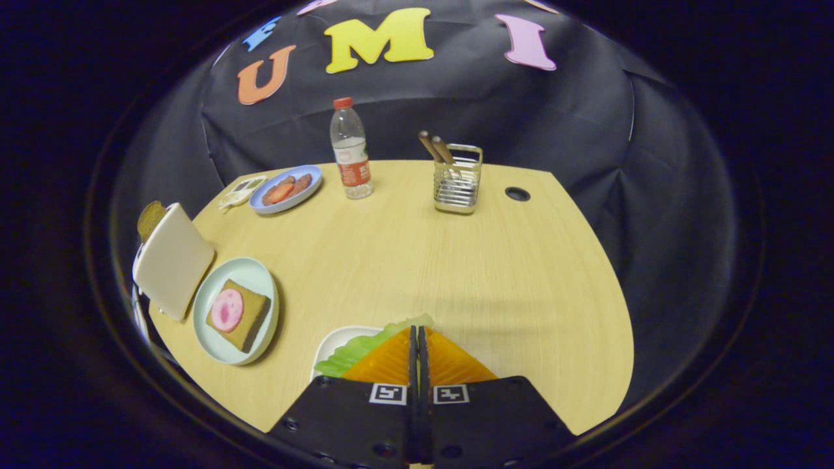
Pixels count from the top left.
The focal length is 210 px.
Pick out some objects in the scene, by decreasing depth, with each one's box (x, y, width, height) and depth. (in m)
- blue plate: [249, 165, 73, 49]; 0.394 m
- metal wire basket: [434, 144, 49, 70]; 0.351 m
- clear plastic bottle: [330, 97, 43, 102]; 0.298 m
- white plate: [310, 326, 72, 55]; 0.195 m

